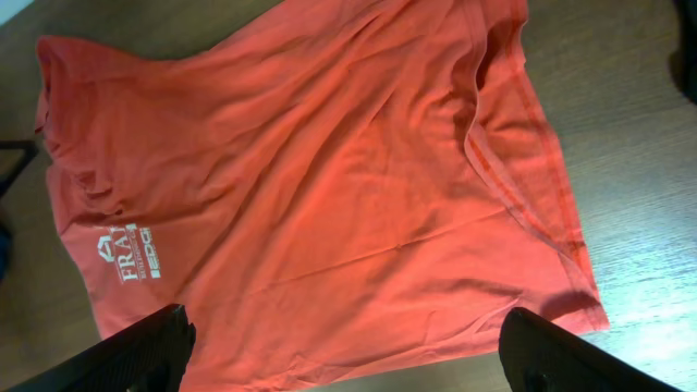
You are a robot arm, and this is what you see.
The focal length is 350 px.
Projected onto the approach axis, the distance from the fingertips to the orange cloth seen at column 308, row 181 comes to 307 millimetres.
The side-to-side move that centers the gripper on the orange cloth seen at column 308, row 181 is 44 millimetres left.
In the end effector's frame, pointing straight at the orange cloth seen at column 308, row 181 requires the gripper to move down.
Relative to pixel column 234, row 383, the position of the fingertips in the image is higher.
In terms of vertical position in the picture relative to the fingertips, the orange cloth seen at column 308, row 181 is further up.
